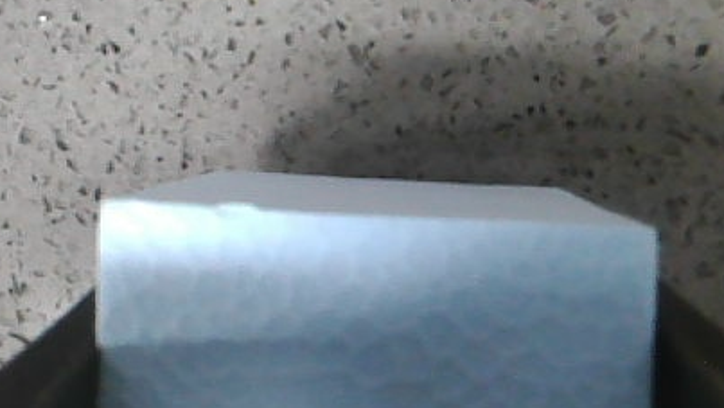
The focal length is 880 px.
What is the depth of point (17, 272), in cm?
17.2
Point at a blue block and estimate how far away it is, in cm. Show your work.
Location: (340, 354)
Edges: (103, 354), (651, 354)
Size in pixels = 651 - 103 = 548 px
Actual size ≈ 5.6 cm
Distance = focal length × actual size / size in pixels = 880 × 5.6 / 548 = 9.0 cm
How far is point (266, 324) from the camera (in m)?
0.095
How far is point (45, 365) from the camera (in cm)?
8.6
